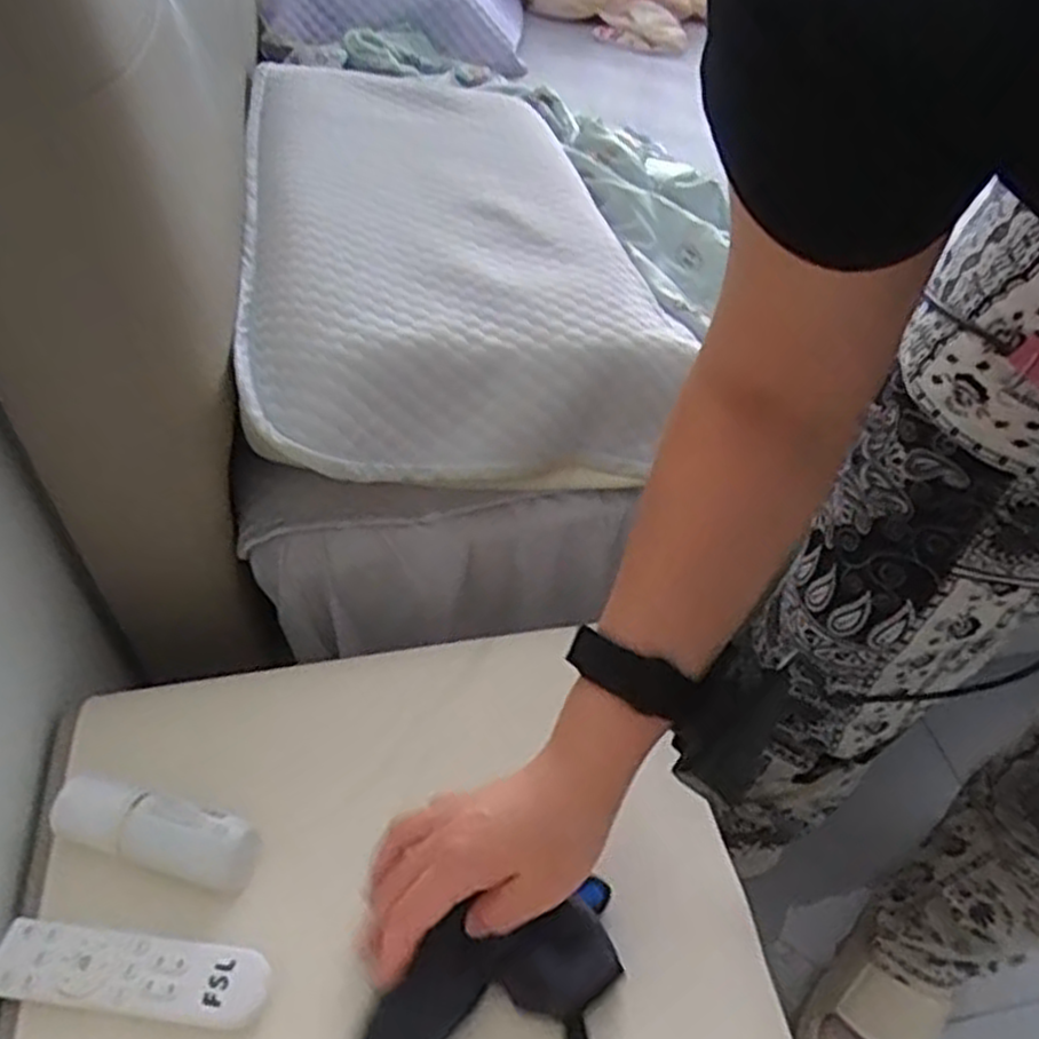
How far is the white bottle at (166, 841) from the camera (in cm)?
50.3
